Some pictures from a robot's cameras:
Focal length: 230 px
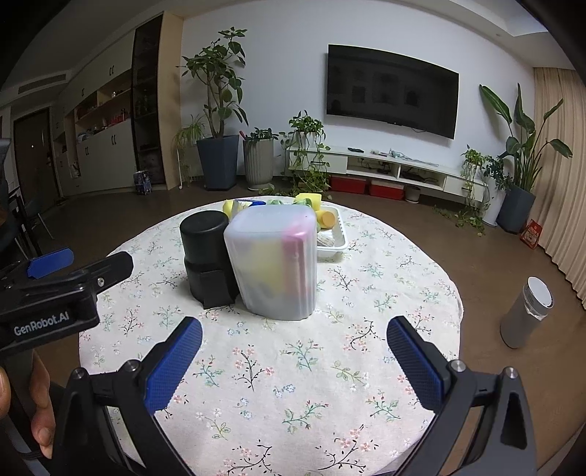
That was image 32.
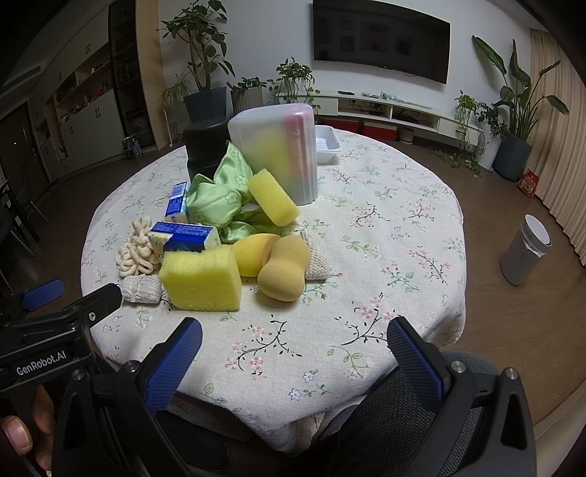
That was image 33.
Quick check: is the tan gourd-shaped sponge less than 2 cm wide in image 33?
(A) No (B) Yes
(A)
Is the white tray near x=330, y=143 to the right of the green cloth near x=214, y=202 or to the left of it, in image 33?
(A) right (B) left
(A)
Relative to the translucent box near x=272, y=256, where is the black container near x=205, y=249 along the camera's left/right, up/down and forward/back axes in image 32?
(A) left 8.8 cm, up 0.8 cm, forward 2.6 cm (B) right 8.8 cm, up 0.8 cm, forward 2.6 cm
(A)
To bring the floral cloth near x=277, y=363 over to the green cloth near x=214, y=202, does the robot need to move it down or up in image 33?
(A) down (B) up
(B)
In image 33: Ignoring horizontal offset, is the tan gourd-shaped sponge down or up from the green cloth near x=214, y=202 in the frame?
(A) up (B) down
(B)
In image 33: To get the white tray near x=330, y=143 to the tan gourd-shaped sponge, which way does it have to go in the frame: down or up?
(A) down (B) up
(A)
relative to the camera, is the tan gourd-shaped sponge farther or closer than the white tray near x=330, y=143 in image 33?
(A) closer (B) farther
(A)
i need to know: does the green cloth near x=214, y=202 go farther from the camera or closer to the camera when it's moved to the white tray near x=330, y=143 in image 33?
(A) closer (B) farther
(B)
